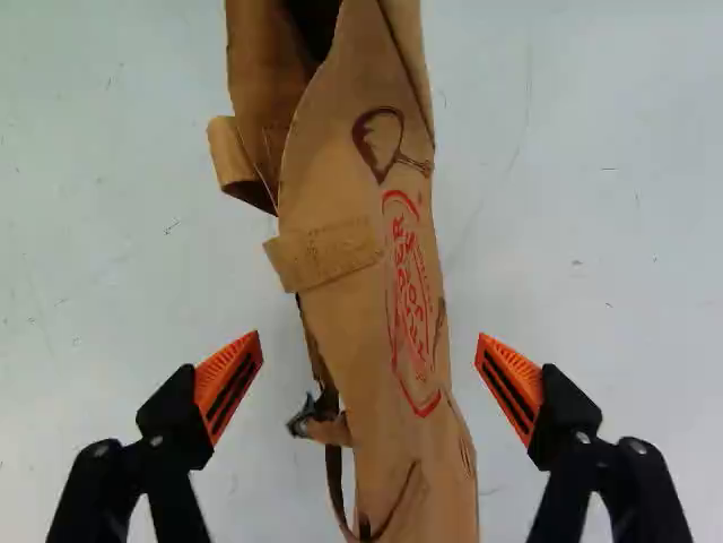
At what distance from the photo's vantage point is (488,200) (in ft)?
1.320

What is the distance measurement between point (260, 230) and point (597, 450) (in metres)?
0.384

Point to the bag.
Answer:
(363,301)

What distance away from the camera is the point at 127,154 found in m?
0.345

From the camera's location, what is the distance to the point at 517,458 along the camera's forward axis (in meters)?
0.451

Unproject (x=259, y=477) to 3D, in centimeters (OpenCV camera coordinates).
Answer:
(-16.6, 29.2, 39.9)

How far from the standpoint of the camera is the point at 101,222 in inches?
13.71

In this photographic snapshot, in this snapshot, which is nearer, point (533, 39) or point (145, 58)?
point (145, 58)

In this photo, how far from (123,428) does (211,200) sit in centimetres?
34.2

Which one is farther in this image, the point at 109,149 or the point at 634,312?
the point at 634,312

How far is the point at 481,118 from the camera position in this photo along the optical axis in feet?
1.281

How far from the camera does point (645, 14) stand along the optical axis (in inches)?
15.83

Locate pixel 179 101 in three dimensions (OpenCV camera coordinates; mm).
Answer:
(-249, -234, 347)

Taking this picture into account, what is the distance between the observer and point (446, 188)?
1.294ft

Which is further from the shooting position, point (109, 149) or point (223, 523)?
point (223, 523)

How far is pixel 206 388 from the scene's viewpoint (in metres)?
0.125

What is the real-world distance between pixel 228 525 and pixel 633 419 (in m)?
0.697

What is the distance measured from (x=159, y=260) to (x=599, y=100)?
68.5cm
